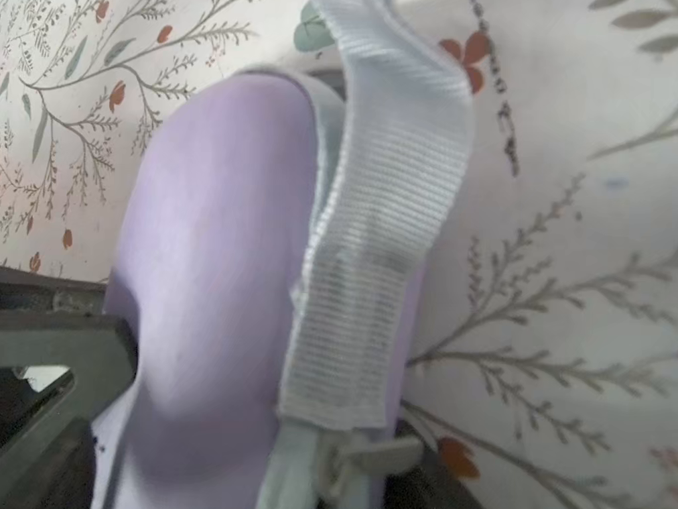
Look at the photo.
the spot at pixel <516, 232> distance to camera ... 10.1 centimetres
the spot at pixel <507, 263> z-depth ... 10.1 centimetres
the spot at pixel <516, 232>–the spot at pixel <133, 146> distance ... 16.3 centimetres
